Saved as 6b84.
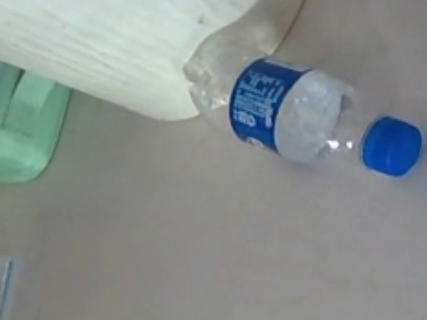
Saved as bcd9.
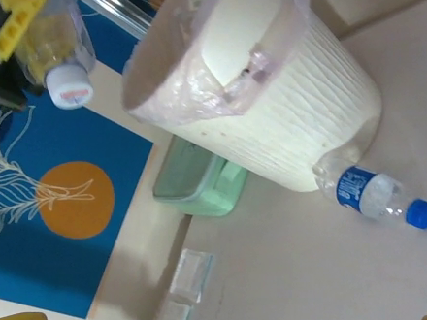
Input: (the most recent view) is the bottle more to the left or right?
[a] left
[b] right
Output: [b] right
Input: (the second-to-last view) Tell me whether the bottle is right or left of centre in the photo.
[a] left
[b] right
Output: [b] right
